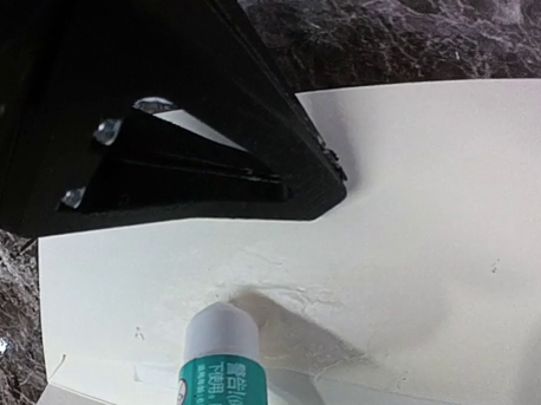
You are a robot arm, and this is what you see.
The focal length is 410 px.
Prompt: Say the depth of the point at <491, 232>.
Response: 0.096 m

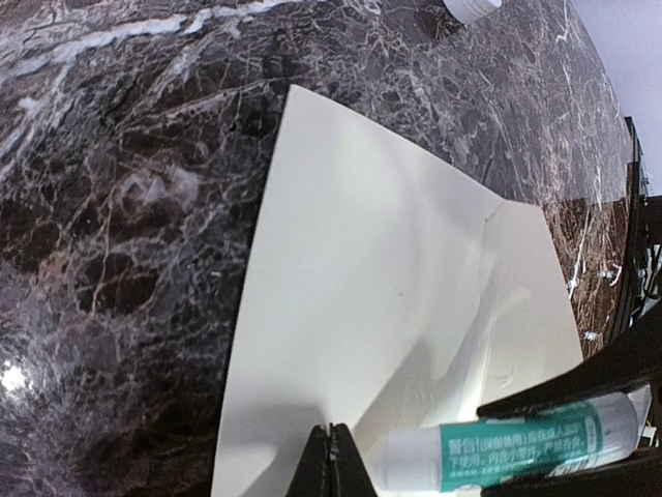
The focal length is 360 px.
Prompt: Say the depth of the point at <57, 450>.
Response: 0.060 m

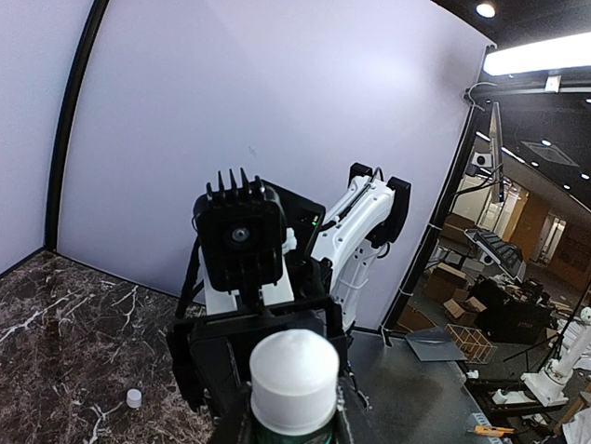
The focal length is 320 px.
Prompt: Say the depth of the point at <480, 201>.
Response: 3.768 m

